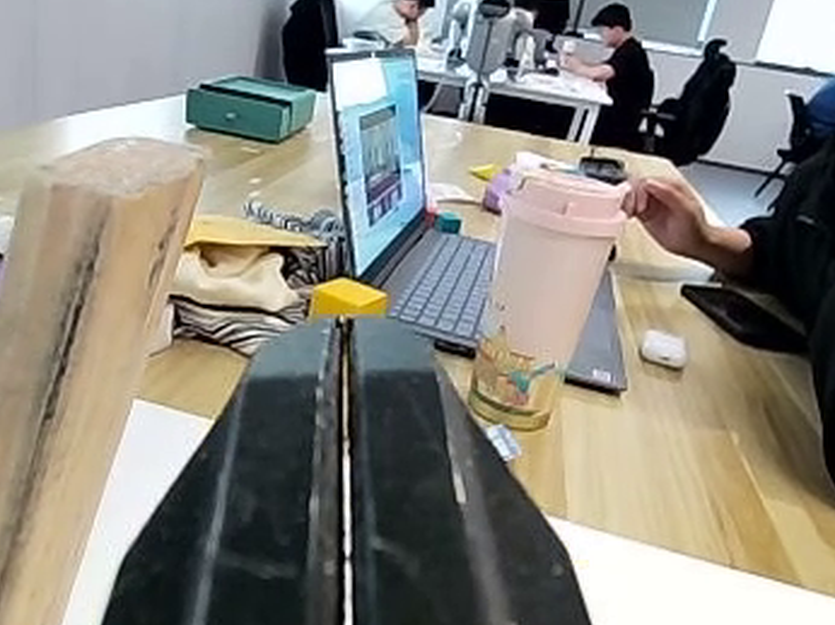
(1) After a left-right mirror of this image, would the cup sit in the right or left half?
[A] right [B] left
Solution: [B] left
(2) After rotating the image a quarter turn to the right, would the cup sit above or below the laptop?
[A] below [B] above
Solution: [A] below
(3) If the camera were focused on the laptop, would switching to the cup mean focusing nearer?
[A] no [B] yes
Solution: [B] yes
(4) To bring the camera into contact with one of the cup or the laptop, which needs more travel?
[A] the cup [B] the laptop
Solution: [B] the laptop
